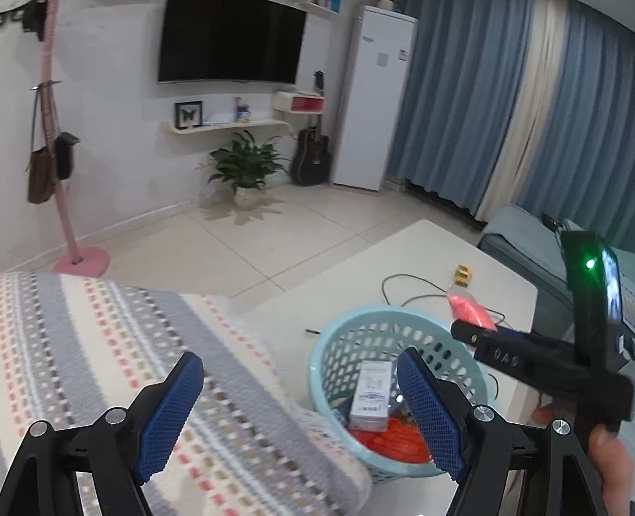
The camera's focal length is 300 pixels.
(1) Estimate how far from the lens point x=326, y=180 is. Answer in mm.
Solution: 2709 millimeters
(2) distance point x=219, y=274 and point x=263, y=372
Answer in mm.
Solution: 1280 millimeters
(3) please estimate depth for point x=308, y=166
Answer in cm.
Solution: 250.2 centimeters
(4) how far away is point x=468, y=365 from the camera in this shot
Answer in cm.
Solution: 39.6 centimeters
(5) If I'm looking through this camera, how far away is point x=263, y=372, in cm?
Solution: 24.7 centimeters
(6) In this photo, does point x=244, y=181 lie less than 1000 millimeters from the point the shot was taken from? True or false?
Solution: false
